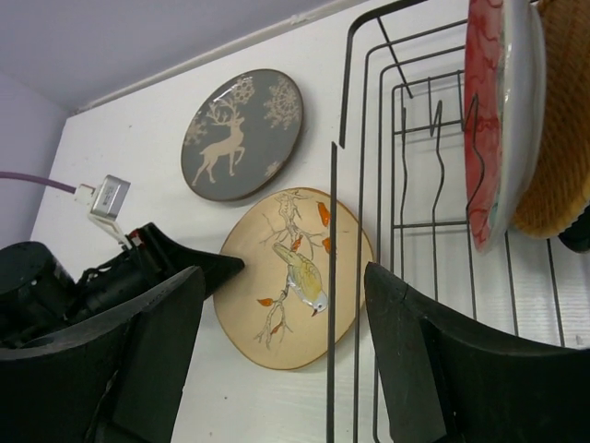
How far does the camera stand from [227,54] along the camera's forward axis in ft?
2.087

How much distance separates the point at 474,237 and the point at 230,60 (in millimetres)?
502

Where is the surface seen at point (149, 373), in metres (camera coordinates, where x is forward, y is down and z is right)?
(0.093, 0.038, -0.038)

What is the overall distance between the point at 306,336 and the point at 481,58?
29.7 cm

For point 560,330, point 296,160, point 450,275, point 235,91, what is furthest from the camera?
point 235,91

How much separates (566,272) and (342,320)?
0.649ft

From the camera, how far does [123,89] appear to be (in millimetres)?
779

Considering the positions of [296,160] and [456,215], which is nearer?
[456,215]

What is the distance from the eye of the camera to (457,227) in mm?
353

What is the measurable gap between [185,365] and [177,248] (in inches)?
10.82

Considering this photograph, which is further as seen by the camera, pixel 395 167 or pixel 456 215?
pixel 395 167

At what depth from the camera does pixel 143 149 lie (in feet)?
2.156

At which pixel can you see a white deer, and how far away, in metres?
(238, 134), 0.537 metres

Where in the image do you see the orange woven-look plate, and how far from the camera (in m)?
(558,138), 0.224 m

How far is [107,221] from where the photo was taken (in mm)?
347

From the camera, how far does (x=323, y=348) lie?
362mm

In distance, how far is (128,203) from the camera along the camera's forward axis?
2.043 ft

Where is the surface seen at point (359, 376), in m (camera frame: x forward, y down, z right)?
(0.352, 0.148, 0.060)

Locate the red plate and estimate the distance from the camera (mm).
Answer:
(489,119), 273 mm

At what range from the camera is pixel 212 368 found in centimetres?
43.5
